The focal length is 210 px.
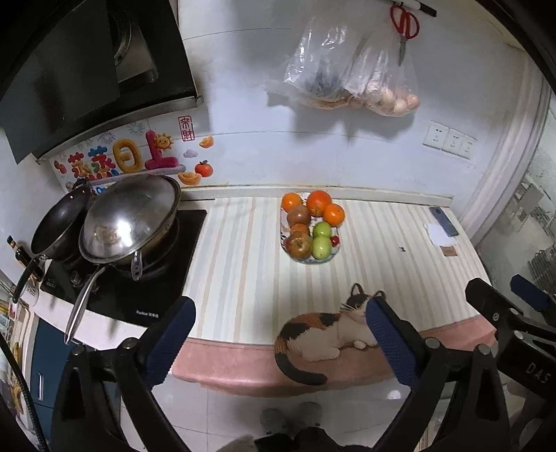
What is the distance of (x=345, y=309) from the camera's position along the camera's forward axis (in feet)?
1.49

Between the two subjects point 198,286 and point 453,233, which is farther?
point 453,233

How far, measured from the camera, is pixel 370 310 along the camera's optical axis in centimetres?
10.5

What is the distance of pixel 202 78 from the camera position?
406 mm

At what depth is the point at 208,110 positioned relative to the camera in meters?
0.48

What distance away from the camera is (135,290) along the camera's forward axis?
0.46 m

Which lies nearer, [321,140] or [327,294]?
[327,294]

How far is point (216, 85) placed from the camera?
1.403ft

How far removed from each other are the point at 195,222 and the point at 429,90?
82.4 cm

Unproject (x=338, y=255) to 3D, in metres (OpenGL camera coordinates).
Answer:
(0.160, -0.052, -0.556)

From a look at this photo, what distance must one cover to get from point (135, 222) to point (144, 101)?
0.974 feet

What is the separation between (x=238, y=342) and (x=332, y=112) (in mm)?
607

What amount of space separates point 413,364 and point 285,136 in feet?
1.95

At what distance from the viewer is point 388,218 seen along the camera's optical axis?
654 mm

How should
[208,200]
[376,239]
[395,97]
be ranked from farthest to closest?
[208,200] → [376,239] → [395,97]

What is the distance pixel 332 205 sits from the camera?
56.6 centimetres

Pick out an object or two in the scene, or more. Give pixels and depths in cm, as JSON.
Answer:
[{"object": "wok", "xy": [129, 219], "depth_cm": 38.7}, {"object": "stove", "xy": [139, 289], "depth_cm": 46.3}]

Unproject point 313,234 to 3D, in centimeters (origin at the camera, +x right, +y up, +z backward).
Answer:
(9.0, 0.4, -55.5)
